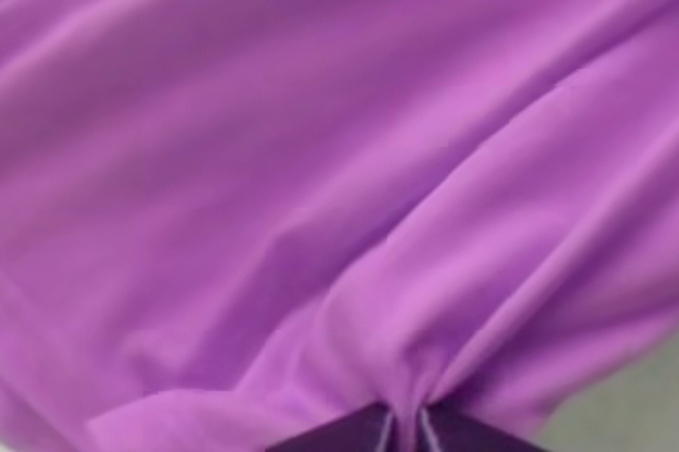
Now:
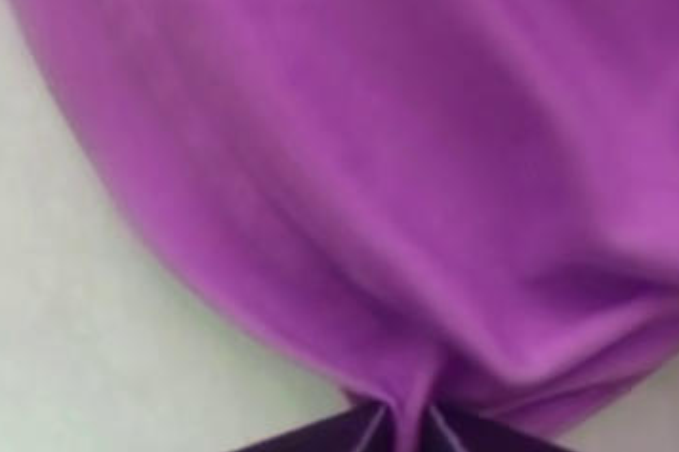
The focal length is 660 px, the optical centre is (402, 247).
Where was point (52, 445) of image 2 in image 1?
out of view
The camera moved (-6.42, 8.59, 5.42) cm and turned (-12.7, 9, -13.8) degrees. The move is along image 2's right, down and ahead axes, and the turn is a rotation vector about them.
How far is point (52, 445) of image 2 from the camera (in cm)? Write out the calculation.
In image 1: out of view, so can't triangulate
Depth by eye ~ 11.1 cm
